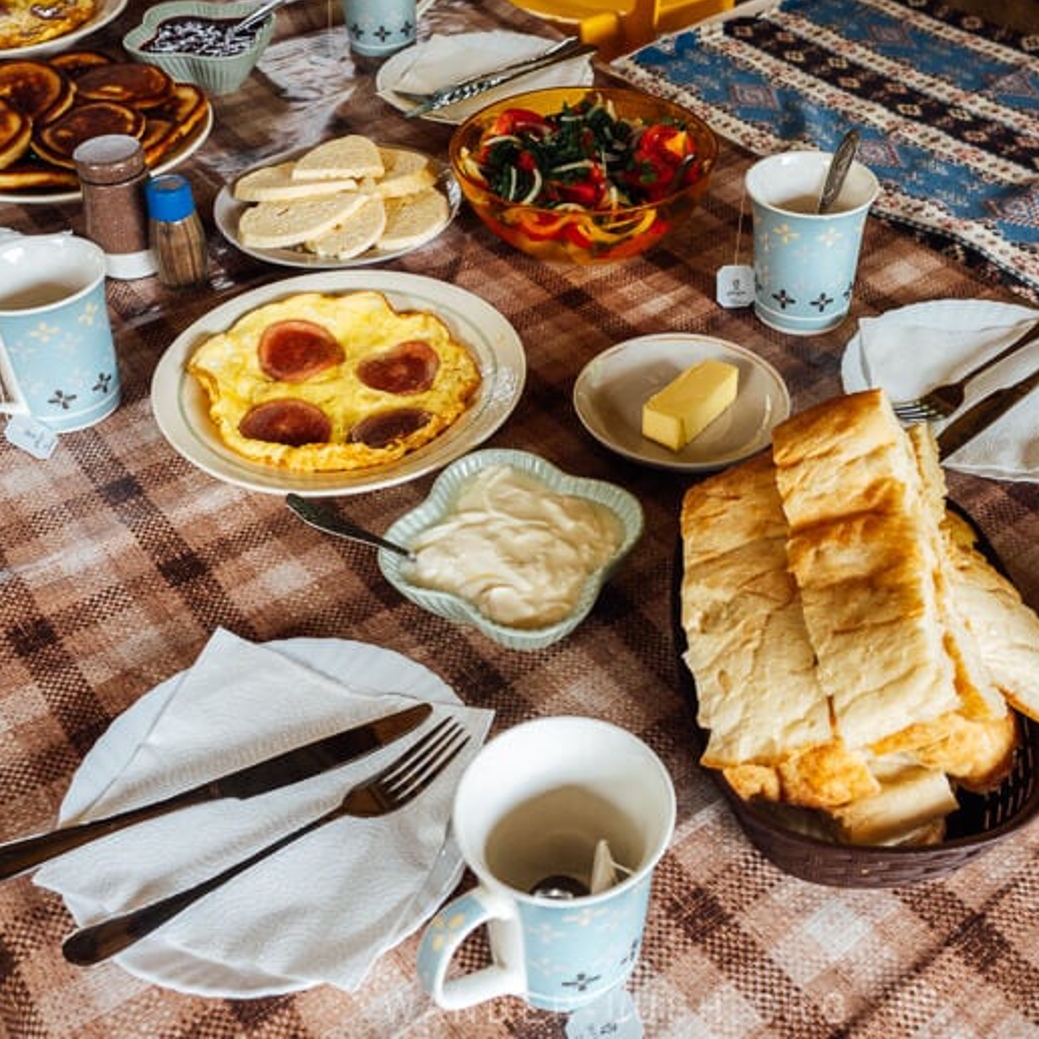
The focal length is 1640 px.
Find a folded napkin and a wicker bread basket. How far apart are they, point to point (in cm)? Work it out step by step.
Folded napkin: at (303, 878), depth: about 63.8 cm
Wicker bread basket: at (897, 862), depth: about 60.1 cm
Gap in the image plane: about 22.6 cm
Depth gap = 63.8 - 60.1 = 3.7 cm
Distance = sqrt(gap in the image plane^2 + depth gap^2) = sqrt(22.6^2 + 3.7^2) = 22.9 cm
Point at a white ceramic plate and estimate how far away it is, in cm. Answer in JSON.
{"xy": [137, 725], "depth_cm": 69.5}
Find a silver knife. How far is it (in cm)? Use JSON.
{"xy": [216, 788], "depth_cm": 66.2}
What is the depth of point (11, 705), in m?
0.712
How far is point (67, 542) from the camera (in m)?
0.794
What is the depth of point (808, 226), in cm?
89.3
